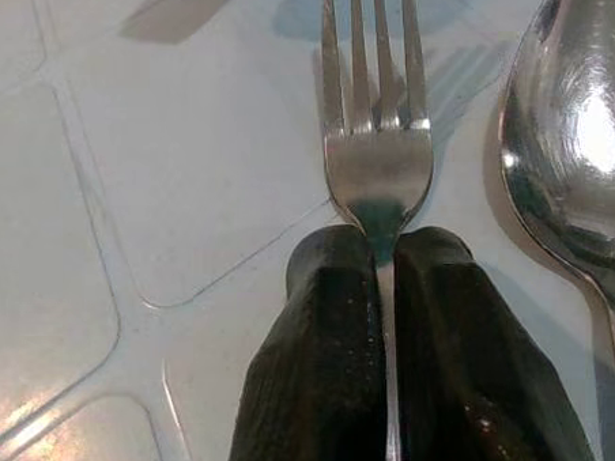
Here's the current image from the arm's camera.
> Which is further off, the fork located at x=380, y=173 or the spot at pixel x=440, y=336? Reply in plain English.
The fork located at x=380, y=173 is further away.
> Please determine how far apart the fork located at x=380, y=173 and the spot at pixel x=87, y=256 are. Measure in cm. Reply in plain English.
That's roughly 6.5 cm.
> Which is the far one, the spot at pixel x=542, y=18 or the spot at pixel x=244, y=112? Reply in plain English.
That would be the spot at pixel x=244, y=112.
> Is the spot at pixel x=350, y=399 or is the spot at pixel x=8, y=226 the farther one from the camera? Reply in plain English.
The spot at pixel x=8, y=226 sits farther back.
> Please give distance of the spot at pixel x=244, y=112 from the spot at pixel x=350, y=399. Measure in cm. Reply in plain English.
Around 8.9 cm.
